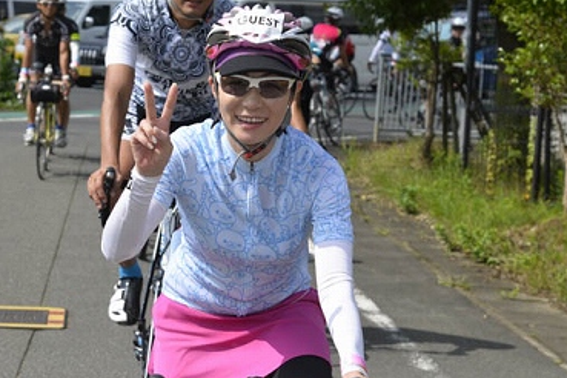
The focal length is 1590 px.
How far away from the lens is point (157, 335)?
14.6 feet

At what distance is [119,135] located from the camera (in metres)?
6.44

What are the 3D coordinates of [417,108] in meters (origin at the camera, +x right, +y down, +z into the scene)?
(2.02, -1.22, 24.19)

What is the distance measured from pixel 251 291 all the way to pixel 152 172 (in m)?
0.56

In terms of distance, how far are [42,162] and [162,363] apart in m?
11.7

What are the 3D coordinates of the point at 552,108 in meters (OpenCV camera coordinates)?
(2.18, -0.66, 13.01)

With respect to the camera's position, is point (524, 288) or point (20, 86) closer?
point (524, 288)

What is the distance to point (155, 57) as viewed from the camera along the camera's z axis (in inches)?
262

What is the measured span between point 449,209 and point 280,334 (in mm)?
10538

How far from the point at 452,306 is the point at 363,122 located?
1974 centimetres

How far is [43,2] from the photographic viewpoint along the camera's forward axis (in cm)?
1676

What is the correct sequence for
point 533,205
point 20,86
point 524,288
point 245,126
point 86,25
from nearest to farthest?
point 245,126 < point 524,288 < point 533,205 < point 20,86 < point 86,25

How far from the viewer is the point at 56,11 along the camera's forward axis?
16.9 metres

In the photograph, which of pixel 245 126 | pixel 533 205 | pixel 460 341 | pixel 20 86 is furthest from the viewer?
pixel 20 86

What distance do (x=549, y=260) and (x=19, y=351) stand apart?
513cm

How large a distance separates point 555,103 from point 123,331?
508 cm

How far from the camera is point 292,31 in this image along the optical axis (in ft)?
13.9

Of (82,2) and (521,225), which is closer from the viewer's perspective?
(521,225)

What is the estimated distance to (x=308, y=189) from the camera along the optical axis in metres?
4.33

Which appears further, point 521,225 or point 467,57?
point 467,57

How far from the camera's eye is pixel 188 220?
439 centimetres

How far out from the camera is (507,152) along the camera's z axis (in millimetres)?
15969

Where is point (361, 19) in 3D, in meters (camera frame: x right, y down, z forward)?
(1.01, -2.18, 20.43)
